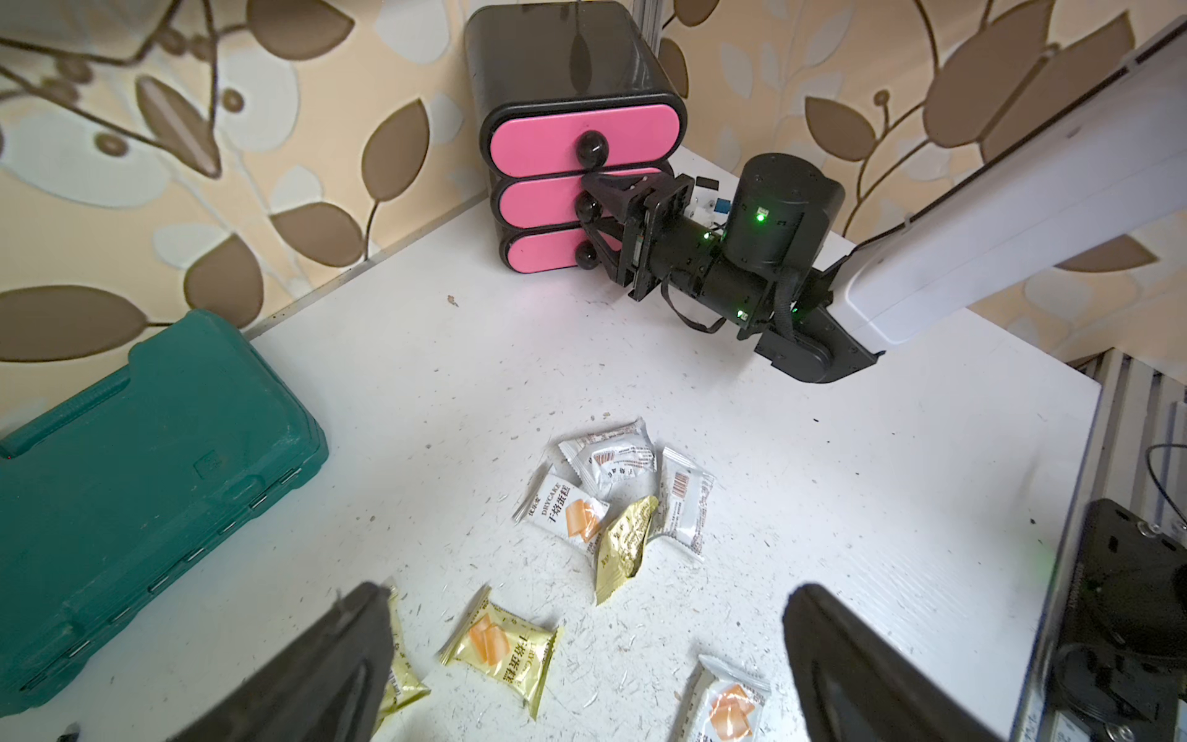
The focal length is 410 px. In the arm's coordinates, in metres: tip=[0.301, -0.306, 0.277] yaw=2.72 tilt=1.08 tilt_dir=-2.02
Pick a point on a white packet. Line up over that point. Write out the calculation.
White packet: at (686, 483)
Where the gripper would land: (575, 654)
Gap right in the picture ≈ 0.095 m
Gap up in the picture ≈ 0.118 m
Picture right, in the arm's axes = (cos(yaw), sin(yaw)) = (cos(2.72), sin(2.72)) = (-0.912, 0.409)
Picture up, in the arm's axes = (-sin(yaw), cos(yaw)) = (-0.409, -0.912)
Move = gap right × picture right + gap up × picture up = 0.095 × (-0.912, 0.409) + 0.118 × (-0.409, -0.912) = (-0.135, -0.069) m
Goal = tip + move = (0.301, -0.306) + (-0.135, -0.069) = (0.166, -0.375) m
Distance to move = √((-0.135)² + (-0.069)²) = 0.152 m
Lined up already (within 0.02 m)? 0.152 ≥ 0.02, so no
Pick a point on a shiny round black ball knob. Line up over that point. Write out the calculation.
Shiny round black ball knob: at (591, 145)
Where the gripper would land: (575, 654)
Gap right in the picture ≈ 0.005 m
Gap up in the picture ≈ 0.364 m
Picture right, in the arm's axes = (cos(yaw), sin(yaw)) = (cos(2.72), sin(2.72)) = (-0.912, 0.409)
Picture up, in the arm's axes = (-sin(yaw), cos(yaw)) = (-0.409, -0.912)
Move = gap right × picture right + gap up × picture up = 0.005 × (-0.912, 0.409) + 0.364 × (-0.409, -0.912) = (-0.153, -0.330) m
Goal = tip + move = (0.301, -0.306) + (-0.153, -0.330) = (0.148, -0.636) m
Distance to move = √((-0.153)² + (-0.330)²) = 0.364 m
Lined up already (within 0.02 m)? 0.364 ≥ 0.02, so no
